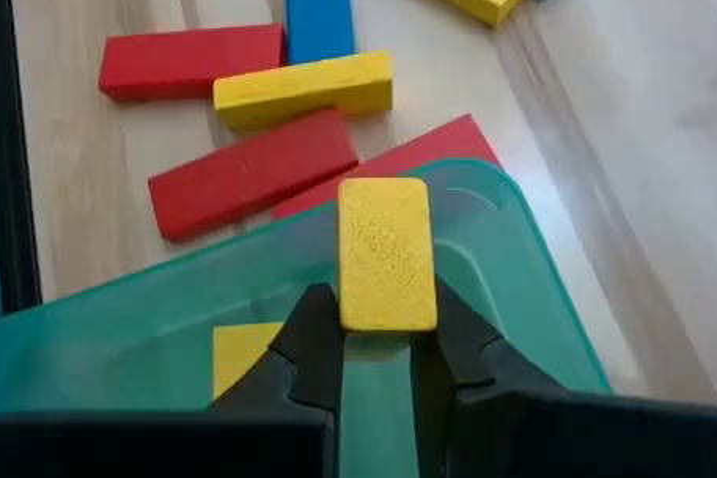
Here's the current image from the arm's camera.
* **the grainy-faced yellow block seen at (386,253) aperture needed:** 1.6cm
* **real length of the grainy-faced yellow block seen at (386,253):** 2.6cm
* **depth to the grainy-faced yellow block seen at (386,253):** 8.6cm
